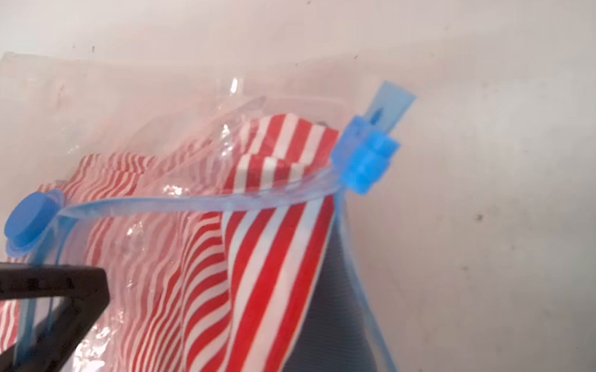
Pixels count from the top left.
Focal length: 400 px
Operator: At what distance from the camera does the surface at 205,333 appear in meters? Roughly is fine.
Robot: About 0.12 m from the camera.
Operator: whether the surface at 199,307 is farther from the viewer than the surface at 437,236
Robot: no
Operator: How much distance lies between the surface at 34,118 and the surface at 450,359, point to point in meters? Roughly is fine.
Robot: Best guess: 0.36 m.
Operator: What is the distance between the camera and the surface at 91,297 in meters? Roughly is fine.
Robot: Roughly 0.14 m from the viewpoint.
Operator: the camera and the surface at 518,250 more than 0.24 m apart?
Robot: no
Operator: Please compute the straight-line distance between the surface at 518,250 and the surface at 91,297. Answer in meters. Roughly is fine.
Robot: Estimated: 0.18 m.
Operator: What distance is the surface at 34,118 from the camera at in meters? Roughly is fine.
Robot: Estimated at 0.33 m.
